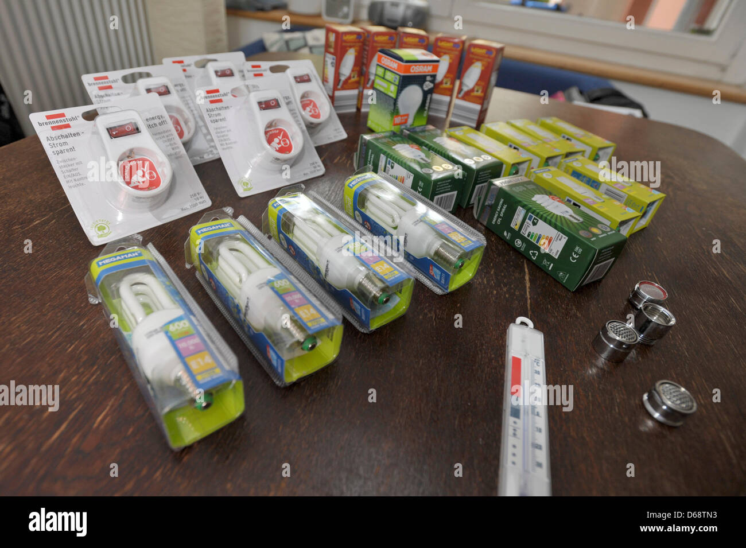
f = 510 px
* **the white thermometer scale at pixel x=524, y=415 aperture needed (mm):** 24
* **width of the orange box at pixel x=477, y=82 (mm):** 42
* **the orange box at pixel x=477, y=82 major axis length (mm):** 106
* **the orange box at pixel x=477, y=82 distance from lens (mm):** 622
